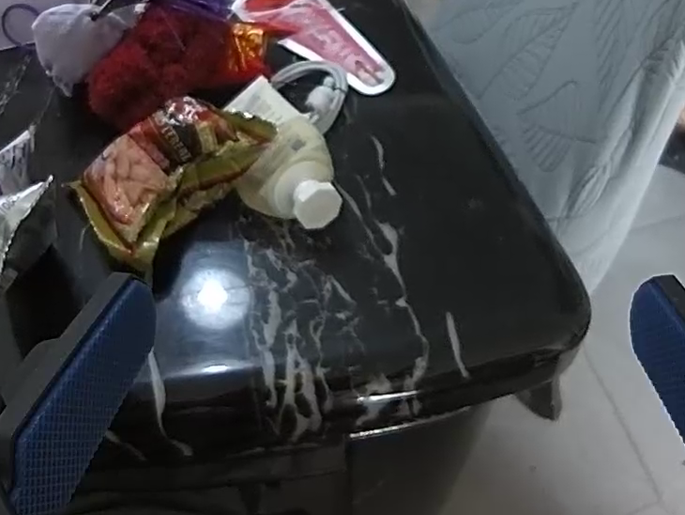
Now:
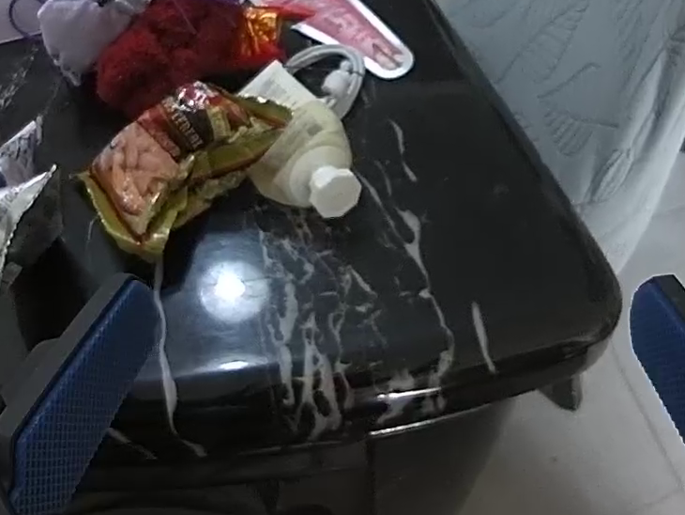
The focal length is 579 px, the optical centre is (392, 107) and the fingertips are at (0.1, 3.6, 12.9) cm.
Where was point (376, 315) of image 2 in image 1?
[355, 322]
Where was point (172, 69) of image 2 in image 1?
[162, 83]
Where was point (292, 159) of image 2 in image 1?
[276, 173]
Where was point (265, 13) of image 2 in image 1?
[251, 29]
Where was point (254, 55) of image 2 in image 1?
[241, 71]
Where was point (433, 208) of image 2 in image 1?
[410, 221]
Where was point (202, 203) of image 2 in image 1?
[189, 213]
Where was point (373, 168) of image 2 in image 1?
[354, 182]
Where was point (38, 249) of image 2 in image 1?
[33, 256]
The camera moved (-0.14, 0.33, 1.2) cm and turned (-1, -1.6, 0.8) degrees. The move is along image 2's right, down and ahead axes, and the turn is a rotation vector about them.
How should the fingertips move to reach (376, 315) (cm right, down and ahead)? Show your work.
Same point in image 1: (355, 322)
Lens distortion: small
Corrected for the turn = (355, 322) rotated by (1, 1.6, -0.8) degrees = (374, 311)
Disparity in y = 311 − 315 = -4 px, too small to triangulate
Depth by eye ≈ 21.2 cm
Right of the camera ≈ -0.6 cm
Down from the camera ≈ 8.0 cm
Offset = (right, down, depth) − fingertips = (-0.6, 8.0, 21.2) − (0.1, 3.6, 12.9) = (-0.7, 4.4, 8.3) cm
Between the fingers? no
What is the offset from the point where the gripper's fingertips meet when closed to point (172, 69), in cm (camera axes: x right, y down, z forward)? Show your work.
Same point in image 1: (162, 83)
Lens distortion: small
Corrected for the turn = (162, 83) rotated by (1, 1.6, -0.8) degrees = (180, 76)
Disparity in x = 180 − 172 = 8 px, too small to triangulate
Depth by eye ≈ 28.9 cm
Right of the camera ≈ -11.6 cm
Down from the camera ≈ -2.0 cm
Offset = (right, down, depth) − fingertips = (-11.6, -2.0, 28.9) − (0.1, 3.6, 12.9) = (-11.7, -5.6, 16.0) cm
Between the fingers? no
